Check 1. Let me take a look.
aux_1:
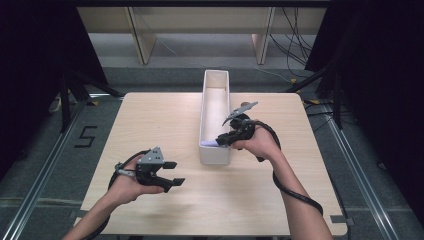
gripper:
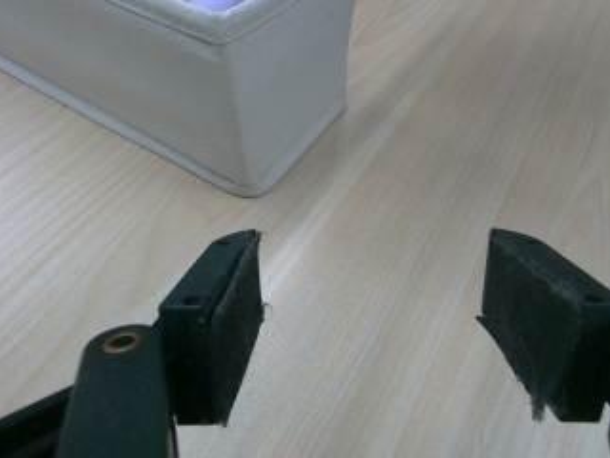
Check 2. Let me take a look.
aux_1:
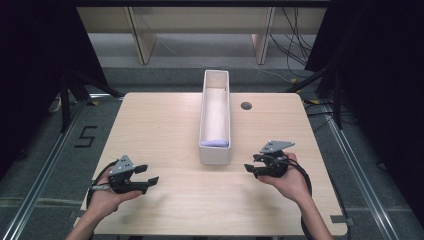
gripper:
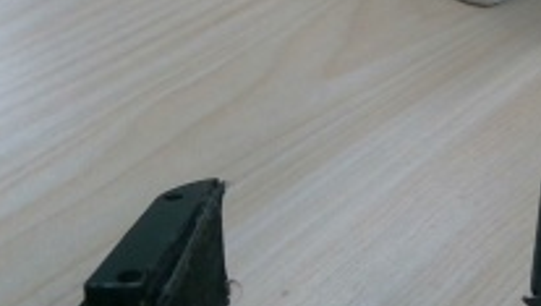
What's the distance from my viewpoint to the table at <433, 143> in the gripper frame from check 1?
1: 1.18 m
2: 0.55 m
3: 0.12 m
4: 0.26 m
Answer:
4
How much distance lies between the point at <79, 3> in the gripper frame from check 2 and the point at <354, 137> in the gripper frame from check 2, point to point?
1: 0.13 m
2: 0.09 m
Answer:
1
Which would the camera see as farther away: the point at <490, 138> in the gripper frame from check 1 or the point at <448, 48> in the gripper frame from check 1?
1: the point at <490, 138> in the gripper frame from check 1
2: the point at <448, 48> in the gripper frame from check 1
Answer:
2
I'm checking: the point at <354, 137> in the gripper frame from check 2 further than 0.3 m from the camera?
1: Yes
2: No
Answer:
2
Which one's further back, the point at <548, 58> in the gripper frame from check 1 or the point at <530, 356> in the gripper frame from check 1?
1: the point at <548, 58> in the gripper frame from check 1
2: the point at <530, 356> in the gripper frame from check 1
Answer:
1
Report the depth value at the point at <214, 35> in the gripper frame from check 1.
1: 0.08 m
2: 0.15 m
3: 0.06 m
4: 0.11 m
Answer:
2
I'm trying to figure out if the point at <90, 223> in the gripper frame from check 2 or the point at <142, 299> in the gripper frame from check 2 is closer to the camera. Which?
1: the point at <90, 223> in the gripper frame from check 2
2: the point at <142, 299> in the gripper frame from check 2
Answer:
2
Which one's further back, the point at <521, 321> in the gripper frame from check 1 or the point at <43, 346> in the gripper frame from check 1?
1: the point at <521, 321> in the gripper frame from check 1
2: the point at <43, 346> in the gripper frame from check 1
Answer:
2
